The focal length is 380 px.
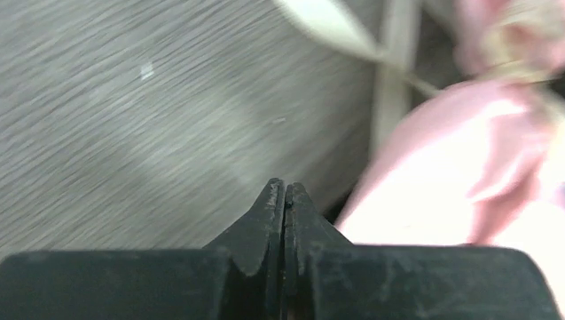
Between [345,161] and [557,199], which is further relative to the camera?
[345,161]

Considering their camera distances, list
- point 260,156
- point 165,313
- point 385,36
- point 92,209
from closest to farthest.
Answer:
point 165,313 → point 92,209 → point 260,156 → point 385,36

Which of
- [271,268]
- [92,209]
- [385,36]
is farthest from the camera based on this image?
[385,36]

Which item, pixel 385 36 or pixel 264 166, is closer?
pixel 264 166

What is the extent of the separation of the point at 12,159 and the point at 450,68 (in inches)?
10.60

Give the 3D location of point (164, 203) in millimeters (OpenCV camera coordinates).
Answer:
(-55, 20, 181)

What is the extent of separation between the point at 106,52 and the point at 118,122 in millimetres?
33

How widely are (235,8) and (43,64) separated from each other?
3.79 inches

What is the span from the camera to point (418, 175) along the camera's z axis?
16.4cm

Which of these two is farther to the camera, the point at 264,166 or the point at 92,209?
the point at 264,166

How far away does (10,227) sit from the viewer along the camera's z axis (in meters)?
0.154

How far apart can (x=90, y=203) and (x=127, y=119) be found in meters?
0.040

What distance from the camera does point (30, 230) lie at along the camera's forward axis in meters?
0.157

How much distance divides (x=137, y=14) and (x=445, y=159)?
15.7 cm

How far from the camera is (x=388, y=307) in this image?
0.032 meters

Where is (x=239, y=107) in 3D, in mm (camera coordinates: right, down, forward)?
(-23, -28, 200)

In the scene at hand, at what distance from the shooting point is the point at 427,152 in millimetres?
164

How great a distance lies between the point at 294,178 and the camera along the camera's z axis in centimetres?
21.2

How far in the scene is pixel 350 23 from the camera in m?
0.237

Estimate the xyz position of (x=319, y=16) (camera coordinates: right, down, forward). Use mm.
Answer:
(23, -86, 227)

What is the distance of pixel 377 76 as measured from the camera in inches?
9.58

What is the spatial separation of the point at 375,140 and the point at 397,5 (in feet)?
0.319

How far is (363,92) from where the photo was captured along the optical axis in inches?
9.34
